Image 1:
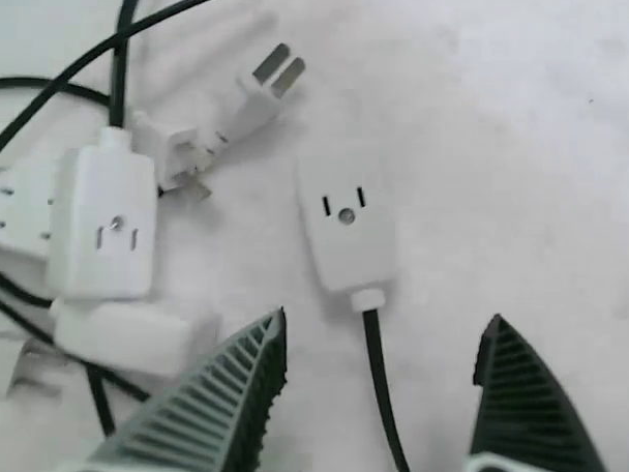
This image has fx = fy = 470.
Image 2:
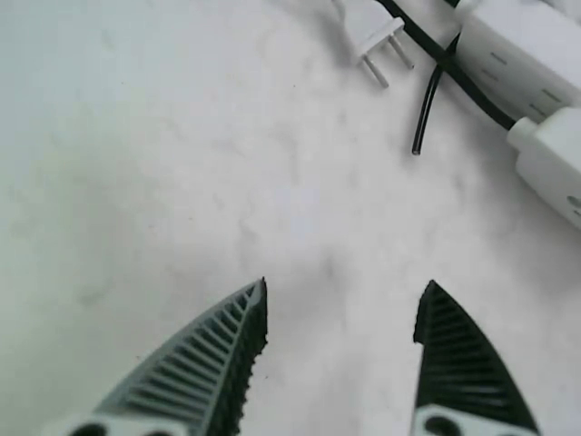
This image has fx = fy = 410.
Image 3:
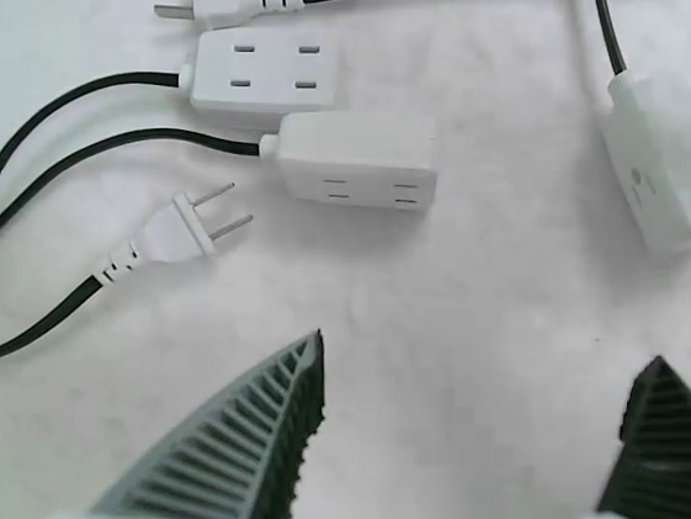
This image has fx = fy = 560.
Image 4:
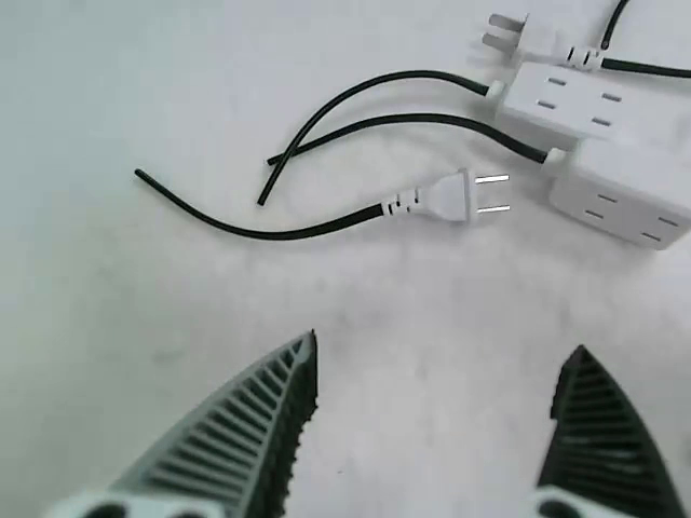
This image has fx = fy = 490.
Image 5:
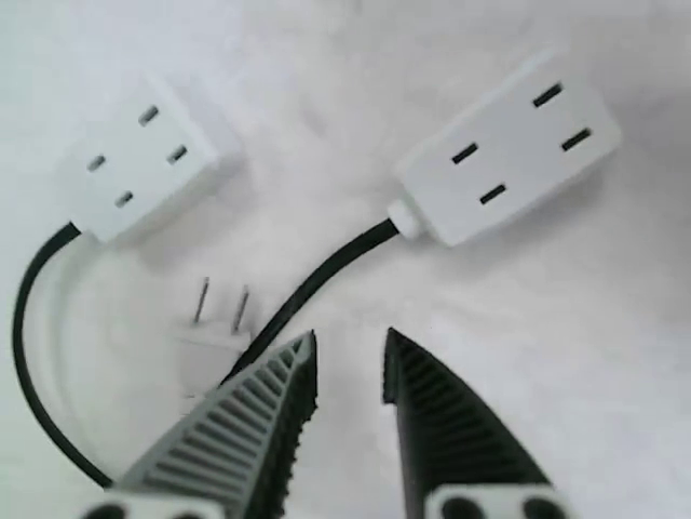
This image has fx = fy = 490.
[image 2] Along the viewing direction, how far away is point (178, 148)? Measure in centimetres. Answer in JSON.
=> {"result_cm": 17}
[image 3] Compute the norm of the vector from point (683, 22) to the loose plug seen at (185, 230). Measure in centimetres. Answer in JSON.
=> {"result_cm": 17}
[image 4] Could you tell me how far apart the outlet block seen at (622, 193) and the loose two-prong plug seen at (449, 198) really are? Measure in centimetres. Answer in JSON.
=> {"result_cm": 6}
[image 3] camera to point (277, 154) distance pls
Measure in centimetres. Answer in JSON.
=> {"result_cm": 16}
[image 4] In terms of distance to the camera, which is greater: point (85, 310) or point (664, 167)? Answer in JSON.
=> {"result": "point (85, 310)"}
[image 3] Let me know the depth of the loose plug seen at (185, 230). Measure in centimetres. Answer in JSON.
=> {"result_cm": 17}
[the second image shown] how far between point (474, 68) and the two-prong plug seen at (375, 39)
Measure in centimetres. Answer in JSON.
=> {"result_cm": 4}
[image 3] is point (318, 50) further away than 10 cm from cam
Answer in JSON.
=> {"result": true}
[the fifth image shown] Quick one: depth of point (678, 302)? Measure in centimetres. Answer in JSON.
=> {"result_cm": 13}
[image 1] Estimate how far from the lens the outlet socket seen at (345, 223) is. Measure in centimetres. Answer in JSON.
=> {"result_cm": 16}
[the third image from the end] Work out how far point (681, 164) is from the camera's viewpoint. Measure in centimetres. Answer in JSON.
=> {"result_cm": 15}
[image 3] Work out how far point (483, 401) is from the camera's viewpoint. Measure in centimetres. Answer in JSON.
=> {"result_cm": 17}
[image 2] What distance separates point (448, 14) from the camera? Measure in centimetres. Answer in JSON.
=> {"result_cm": 16}
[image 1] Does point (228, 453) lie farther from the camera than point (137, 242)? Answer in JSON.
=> {"result": false}
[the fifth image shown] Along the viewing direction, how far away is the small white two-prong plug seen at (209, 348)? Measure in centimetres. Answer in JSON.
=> {"result_cm": 14}
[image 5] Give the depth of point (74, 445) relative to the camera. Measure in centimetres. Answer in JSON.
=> {"result_cm": 18}
